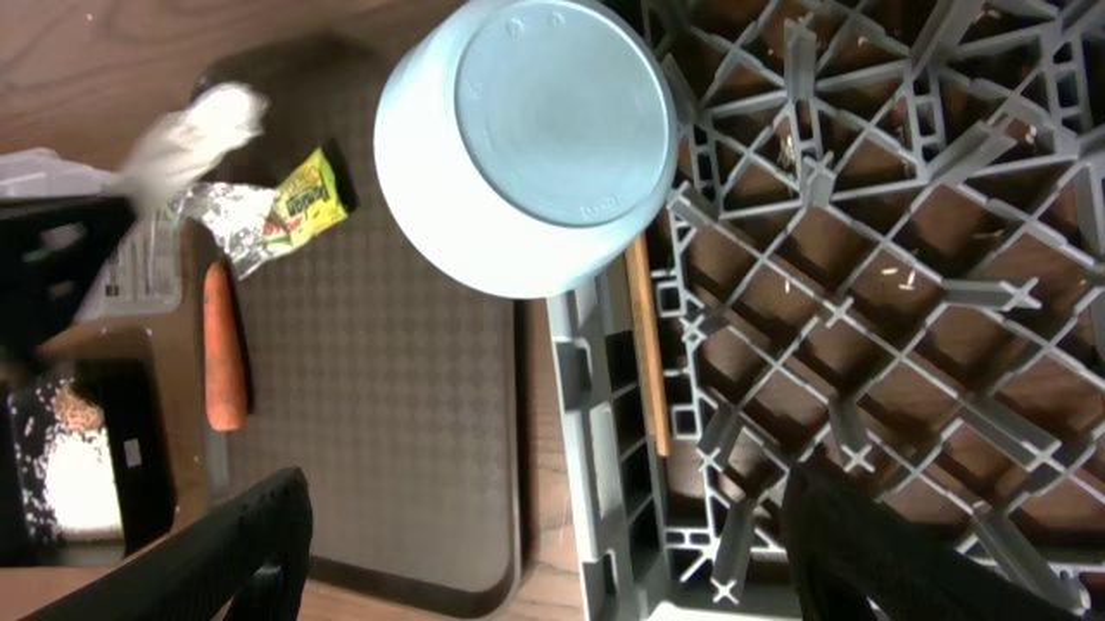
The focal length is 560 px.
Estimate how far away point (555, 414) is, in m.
0.35
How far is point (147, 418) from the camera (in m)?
0.51
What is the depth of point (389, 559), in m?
0.41
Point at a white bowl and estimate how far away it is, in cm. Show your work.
Position in the image: (527, 131)
Edge pixels: (413, 243), (639, 40)
Span in pixels = sqrt((639 - 413)**2 + (243 - 40)**2) = 304 px
True span ~ 11.1 cm
Depth = focal length * true span / span in pixels = 560 * 11.1 / 304 = 20.4 cm
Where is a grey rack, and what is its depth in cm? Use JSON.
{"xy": [634, 535], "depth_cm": 28.7}
